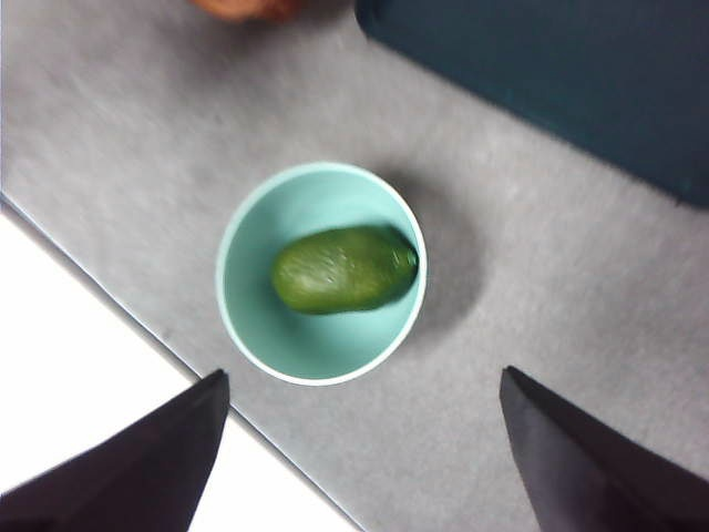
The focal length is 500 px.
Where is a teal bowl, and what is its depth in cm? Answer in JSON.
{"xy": [318, 196], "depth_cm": 30.1}
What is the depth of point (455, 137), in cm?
31.3
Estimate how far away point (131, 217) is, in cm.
38.0
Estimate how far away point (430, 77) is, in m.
0.325
